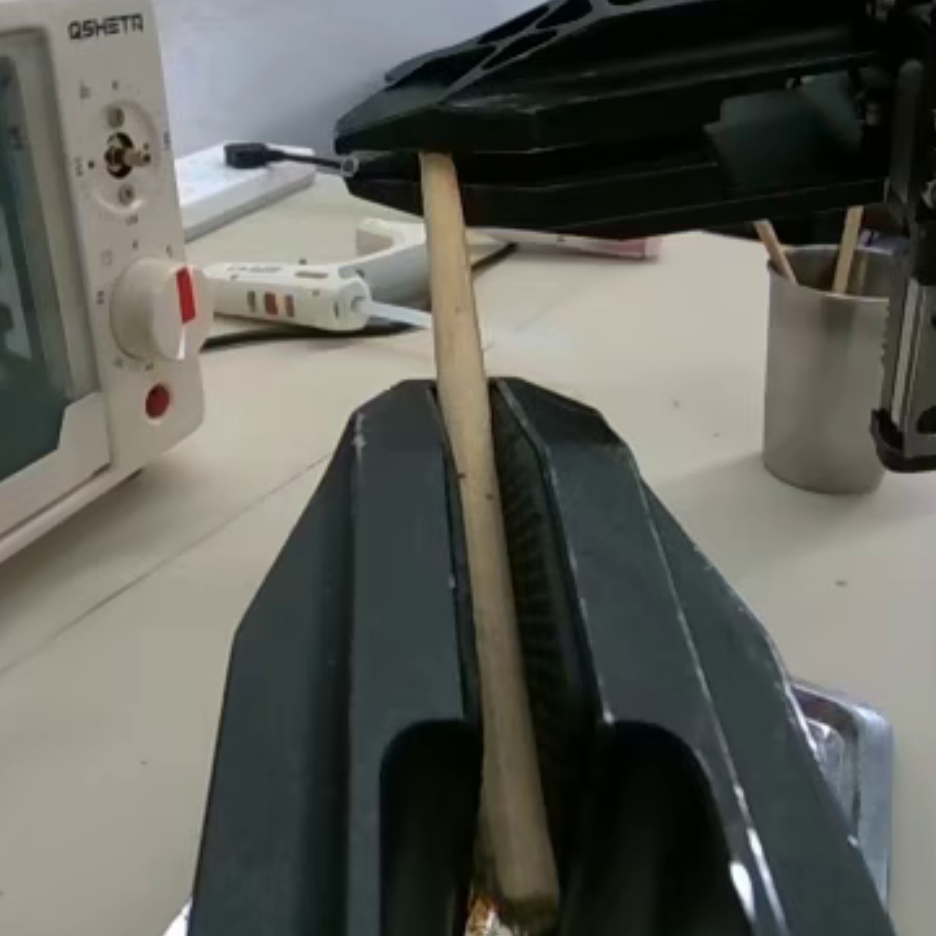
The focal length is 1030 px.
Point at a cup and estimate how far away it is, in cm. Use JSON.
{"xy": [820, 336], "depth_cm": 37.4}
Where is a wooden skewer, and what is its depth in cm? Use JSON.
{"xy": [521, 861], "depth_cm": 6.5}
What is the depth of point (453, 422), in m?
0.092
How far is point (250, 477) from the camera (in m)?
0.423
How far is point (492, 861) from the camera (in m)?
0.065
